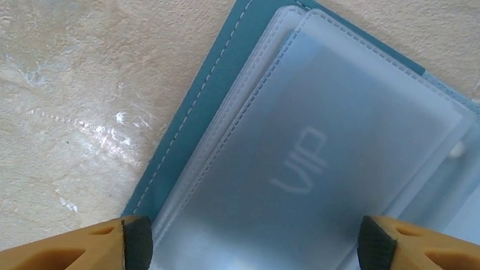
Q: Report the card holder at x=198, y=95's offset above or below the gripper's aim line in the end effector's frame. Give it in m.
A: Up 0.035 m
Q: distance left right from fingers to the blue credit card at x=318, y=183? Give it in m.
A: Right 0.019 m
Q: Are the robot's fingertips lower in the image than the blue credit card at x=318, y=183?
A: Yes
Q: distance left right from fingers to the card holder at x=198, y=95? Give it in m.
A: Left 0.017 m
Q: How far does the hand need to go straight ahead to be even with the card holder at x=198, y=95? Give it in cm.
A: 2.1 cm
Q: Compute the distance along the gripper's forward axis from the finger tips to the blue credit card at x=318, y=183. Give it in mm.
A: 8 mm
